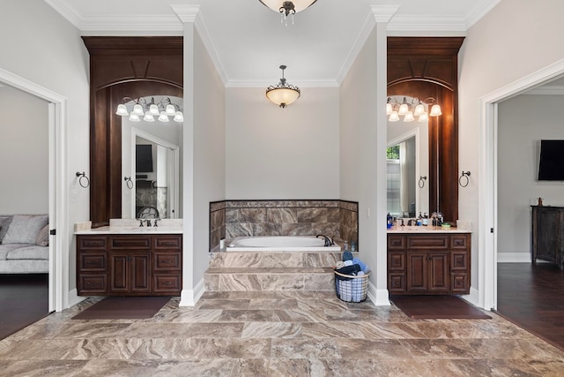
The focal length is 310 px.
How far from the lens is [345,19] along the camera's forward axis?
3596mm

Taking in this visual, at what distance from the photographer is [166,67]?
386 cm

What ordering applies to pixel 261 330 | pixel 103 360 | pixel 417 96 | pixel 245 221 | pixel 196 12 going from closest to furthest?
pixel 103 360, pixel 261 330, pixel 196 12, pixel 417 96, pixel 245 221

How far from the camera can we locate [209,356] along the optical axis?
2.41m

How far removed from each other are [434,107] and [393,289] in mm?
2429

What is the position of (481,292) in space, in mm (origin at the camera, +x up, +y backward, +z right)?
(-1165, -3434, 2236)

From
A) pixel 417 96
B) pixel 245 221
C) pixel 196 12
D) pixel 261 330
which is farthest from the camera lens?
pixel 245 221

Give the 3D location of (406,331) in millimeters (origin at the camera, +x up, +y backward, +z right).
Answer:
(-1313, -2818, 1147)

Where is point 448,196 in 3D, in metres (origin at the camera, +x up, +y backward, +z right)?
(-0.10, -4.03, 2.18)

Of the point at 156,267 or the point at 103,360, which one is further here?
the point at 156,267

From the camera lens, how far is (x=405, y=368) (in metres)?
2.24

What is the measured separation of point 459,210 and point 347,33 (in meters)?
2.64

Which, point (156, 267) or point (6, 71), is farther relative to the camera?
point (156, 267)

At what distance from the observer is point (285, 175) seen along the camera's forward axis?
5.54 m

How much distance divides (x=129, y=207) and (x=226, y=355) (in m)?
2.61

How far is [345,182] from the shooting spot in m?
5.11

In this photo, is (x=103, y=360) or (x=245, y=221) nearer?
(x=103, y=360)

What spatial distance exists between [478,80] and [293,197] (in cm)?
320

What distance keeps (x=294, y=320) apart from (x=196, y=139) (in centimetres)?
227

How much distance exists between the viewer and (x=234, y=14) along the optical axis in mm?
3467

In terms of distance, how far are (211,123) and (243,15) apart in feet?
4.93

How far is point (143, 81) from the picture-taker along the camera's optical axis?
431 cm

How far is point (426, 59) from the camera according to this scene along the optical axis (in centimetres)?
388
